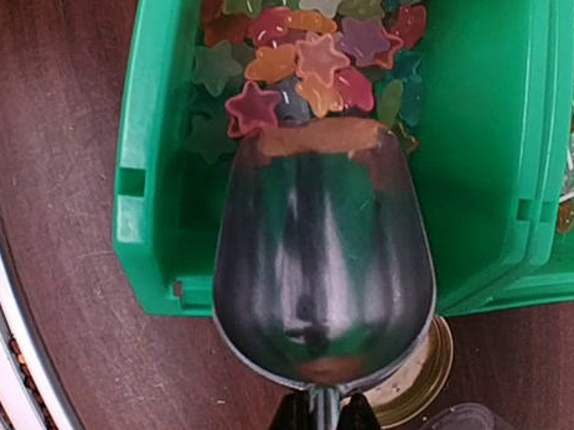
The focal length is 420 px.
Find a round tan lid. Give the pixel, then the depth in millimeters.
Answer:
(418, 367), 238 millimeters

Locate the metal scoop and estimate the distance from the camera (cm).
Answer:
(325, 250), 10.2 cm

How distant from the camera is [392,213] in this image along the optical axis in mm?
110

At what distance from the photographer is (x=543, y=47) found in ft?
0.34

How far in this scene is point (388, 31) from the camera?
15.6 cm

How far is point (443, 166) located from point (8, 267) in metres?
0.22

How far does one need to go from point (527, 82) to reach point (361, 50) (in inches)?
2.62

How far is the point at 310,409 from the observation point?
82 millimetres

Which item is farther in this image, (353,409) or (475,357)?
(475,357)

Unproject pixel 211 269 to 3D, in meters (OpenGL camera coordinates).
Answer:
(-0.026, -0.019, -0.144)

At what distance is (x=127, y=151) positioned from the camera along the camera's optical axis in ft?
0.31

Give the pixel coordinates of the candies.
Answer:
[303,29]

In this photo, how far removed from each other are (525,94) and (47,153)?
210 millimetres

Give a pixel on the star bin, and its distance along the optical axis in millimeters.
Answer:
[153,139], 96 millimeters

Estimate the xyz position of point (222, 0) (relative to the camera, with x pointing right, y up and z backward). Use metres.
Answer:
(-0.025, 0.079, -0.142)

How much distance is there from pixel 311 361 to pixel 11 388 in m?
0.20

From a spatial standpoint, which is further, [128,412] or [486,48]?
[128,412]

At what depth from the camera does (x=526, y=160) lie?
0.367 ft

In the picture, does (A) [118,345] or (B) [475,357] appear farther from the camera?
(B) [475,357]

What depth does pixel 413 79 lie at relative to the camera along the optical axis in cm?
16.6

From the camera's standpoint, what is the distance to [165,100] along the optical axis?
9.7 cm
